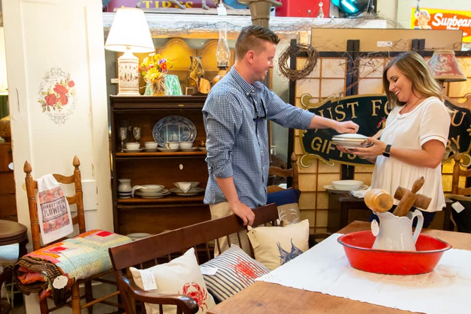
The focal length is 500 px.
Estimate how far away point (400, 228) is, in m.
1.937
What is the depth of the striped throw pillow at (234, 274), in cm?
235.5
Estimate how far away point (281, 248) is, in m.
2.633
